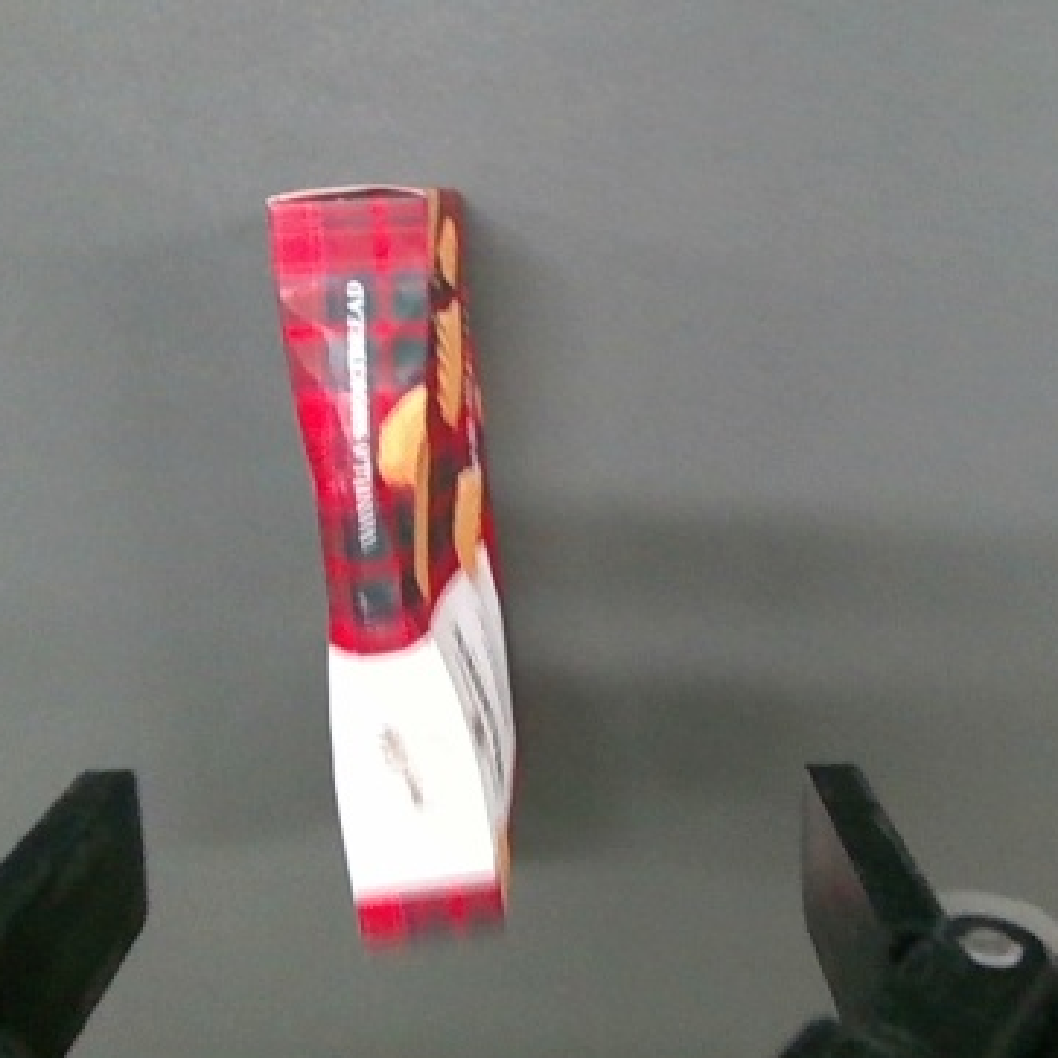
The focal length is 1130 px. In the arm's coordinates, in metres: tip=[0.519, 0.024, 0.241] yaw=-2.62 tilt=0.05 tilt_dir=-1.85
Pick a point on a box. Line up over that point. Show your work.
Box: pixel (400, 575)
Spot straight below the gripper: (486, 476)
Gap right in the picture ≈ -0.023 m
Gap up in the picture ≈ -0.012 m
Picture right, in the arm's axes = (cos(yaw), sin(yaw)) = (cos(-2.62), sin(-2.62)) = (-0.867, -0.498)
Picture up, in the arm's axes = (-sin(yaw), cos(yaw)) = (0.498, -0.867)
Move = gap right × picture right + gap up × picture up = -0.023 × (-0.867, -0.498) + (-0.012) × (0.498, -0.867) = (0.014, 0.022) m
New position = tip + move = (0.519, 0.024) + (0.014, 0.022) = (0.533, 0.046) m
Length of the move = √(0.014² + 0.022²) = 0.026 m
Lined up before moving (within 0.02 m)? 0.026 ≥ 0.02, so no
